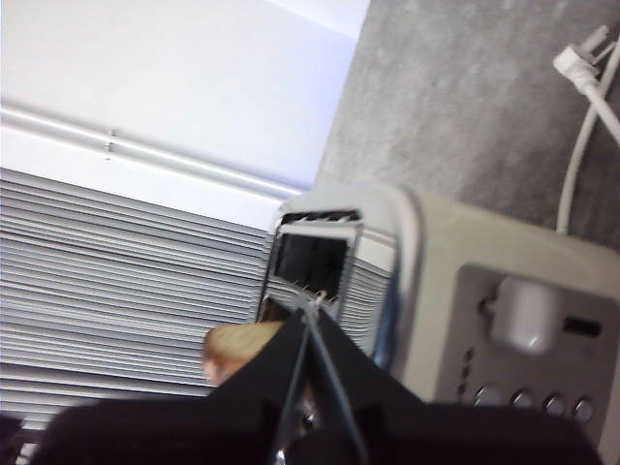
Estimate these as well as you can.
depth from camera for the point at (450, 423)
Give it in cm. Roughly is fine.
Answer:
The depth is 6 cm.
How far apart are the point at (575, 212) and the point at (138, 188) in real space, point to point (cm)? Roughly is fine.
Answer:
That's roughly 165 cm.
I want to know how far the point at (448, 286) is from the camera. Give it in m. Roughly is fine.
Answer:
It's 0.21 m away.
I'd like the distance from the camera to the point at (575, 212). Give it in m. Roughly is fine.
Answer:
Estimated at 0.35 m.
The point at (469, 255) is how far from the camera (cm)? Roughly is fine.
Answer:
21 cm.
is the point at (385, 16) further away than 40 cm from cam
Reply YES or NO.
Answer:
YES
